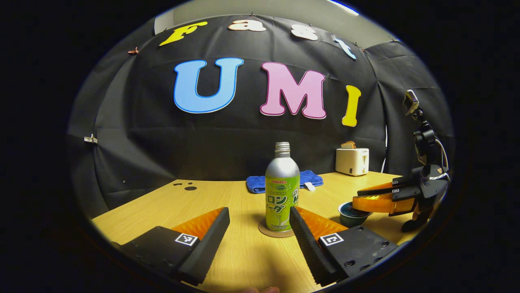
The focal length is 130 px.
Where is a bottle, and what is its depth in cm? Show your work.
Location: (282, 172)
Endpoints: (265, 187), (299, 187)
Span in pixels = 299 - 265 = 34 px
Actual span ≈ 5.8 cm
Depth = focal length · actual span / span in pixels = 130 · 5.8 / 34 = 22.2 cm
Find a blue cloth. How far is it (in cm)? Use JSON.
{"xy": [255, 181], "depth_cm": 49.1}
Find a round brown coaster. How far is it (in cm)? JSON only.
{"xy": [262, 227], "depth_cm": 22.8}
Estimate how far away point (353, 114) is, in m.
0.654
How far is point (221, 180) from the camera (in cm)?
57.8
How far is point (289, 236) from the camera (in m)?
0.189
